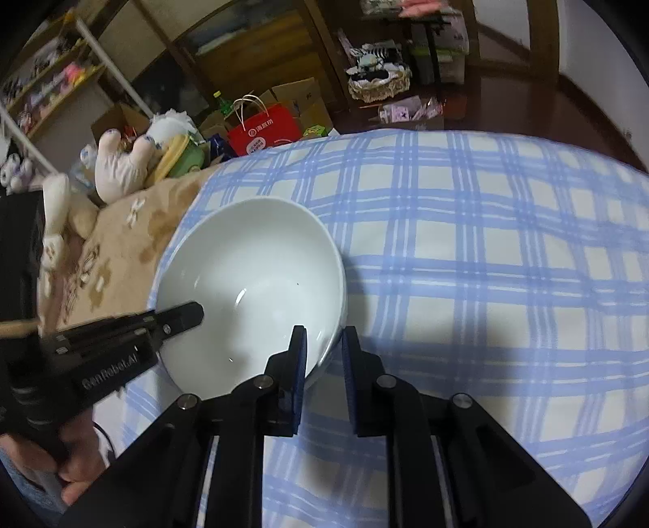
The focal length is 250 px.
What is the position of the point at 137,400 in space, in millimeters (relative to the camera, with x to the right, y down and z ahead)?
(-208, 146, 192)

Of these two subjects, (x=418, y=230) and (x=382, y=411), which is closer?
(x=382, y=411)

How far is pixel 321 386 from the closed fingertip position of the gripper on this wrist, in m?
0.041

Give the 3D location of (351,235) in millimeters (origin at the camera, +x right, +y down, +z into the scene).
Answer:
(21, -25, 187)

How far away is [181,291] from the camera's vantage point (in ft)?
0.551

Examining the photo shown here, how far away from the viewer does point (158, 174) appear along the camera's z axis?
590mm

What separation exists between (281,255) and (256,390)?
0.121m

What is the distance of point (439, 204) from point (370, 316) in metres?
0.096

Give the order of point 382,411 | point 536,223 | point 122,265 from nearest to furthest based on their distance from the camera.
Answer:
point 382,411
point 536,223
point 122,265

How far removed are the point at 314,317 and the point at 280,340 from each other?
0.100ft

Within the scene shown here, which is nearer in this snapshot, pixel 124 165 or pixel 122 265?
pixel 122 265

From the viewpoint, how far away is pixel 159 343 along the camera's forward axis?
0.113 m

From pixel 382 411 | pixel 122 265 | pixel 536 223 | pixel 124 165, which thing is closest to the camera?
pixel 382 411

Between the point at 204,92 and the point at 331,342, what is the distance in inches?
57.62

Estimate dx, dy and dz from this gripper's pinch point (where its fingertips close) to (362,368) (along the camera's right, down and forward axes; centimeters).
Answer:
(1.3, 0.0, -4.4)

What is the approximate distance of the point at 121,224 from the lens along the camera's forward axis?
415 mm

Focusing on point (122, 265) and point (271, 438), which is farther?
point (122, 265)

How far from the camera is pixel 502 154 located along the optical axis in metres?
0.165

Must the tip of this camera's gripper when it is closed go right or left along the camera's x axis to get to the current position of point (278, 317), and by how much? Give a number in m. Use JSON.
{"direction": "left", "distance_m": 0.034}

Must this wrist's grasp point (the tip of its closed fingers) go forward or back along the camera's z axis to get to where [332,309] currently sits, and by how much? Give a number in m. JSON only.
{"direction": "forward", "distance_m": 0.021}

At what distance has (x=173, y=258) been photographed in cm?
16.4

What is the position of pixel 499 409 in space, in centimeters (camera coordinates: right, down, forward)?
(9.8, 7.8, 9.7)

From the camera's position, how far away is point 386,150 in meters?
0.207

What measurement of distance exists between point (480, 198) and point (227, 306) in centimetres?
21.3

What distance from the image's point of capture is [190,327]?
15.2 cm

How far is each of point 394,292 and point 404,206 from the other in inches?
2.65

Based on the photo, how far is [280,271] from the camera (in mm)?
185
